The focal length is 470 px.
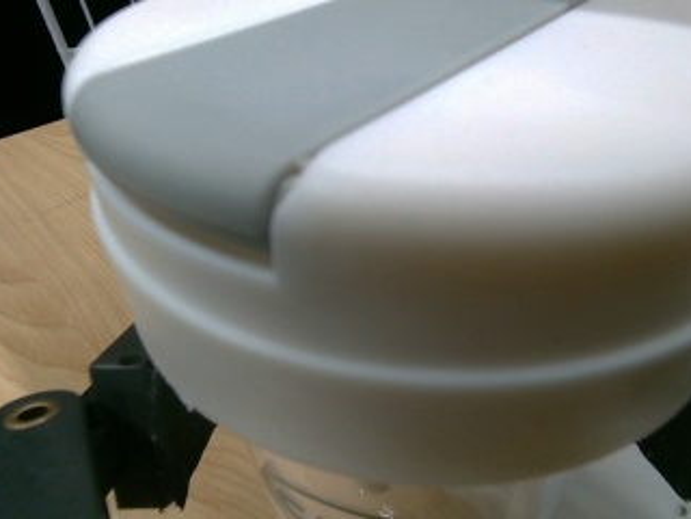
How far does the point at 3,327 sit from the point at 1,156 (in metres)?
0.220

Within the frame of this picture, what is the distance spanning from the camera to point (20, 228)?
0.323 metres

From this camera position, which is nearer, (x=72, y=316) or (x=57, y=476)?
(x=57, y=476)

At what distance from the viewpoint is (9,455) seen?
5.6 cm

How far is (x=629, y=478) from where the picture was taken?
17.7 cm

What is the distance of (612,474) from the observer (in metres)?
0.178

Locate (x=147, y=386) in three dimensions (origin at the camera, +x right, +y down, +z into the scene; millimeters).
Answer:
(-29, 19, 70)

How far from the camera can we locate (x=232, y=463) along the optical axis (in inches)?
7.53

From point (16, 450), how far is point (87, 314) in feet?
0.741

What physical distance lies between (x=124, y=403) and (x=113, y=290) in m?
0.225

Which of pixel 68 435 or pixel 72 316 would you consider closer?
pixel 68 435

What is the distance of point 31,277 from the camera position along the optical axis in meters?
0.285

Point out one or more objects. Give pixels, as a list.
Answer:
- lid (515,217)

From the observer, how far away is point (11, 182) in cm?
37.0

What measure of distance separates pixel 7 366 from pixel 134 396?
0.215 m

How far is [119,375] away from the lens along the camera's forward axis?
0.231ft

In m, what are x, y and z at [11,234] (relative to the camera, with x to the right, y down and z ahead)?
(-0.220, -0.016, 0.318)
